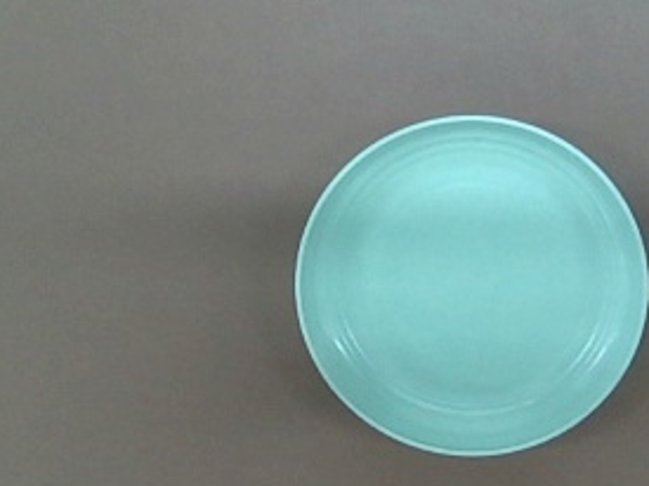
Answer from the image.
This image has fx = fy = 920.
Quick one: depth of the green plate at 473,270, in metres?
Around 0.532 metres.
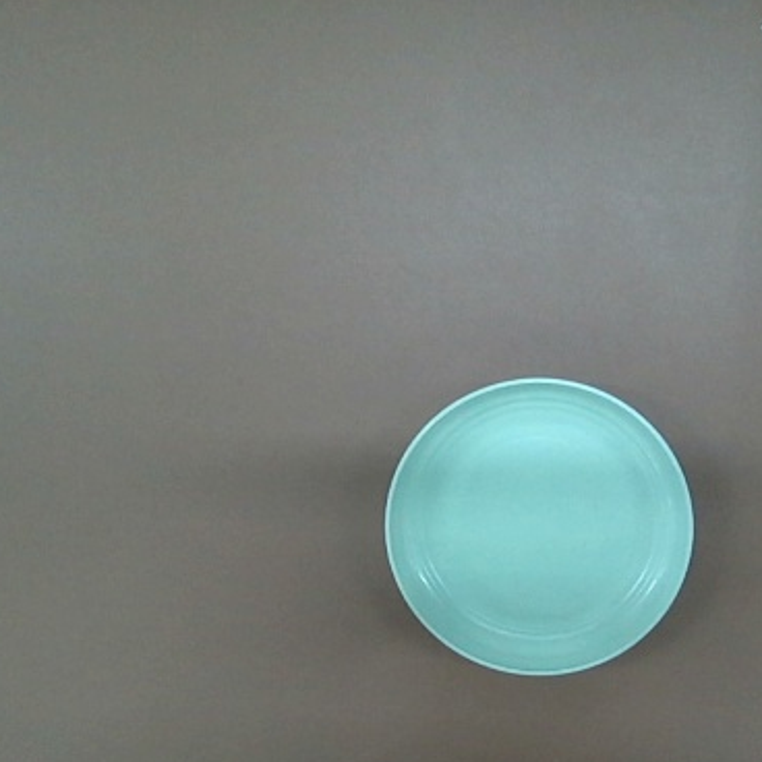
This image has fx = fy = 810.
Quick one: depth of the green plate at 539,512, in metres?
Around 0.535 metres.
